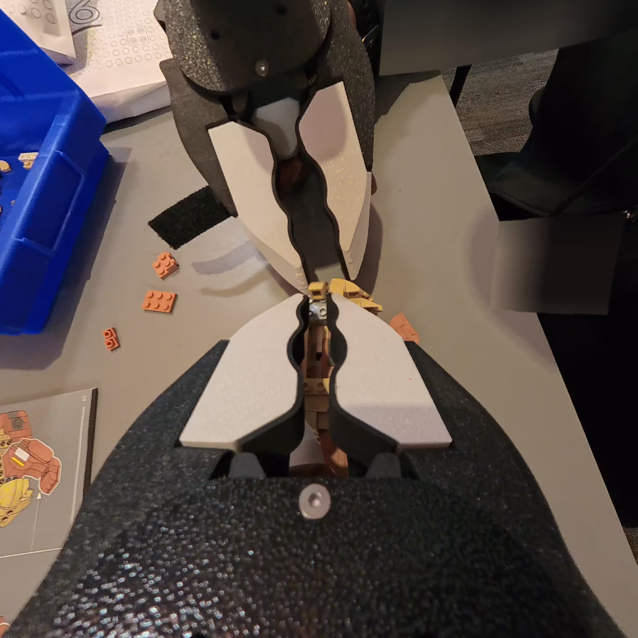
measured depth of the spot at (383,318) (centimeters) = 19
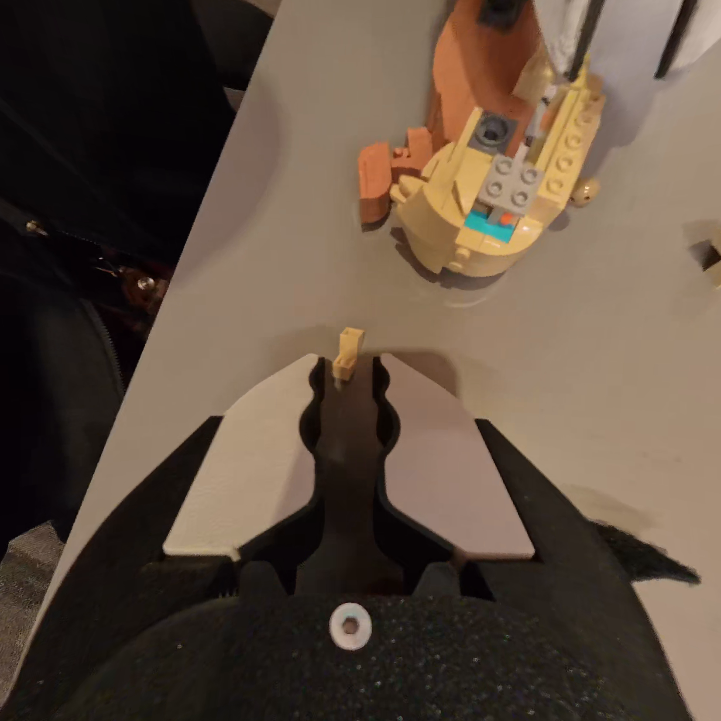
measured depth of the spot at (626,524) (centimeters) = 12
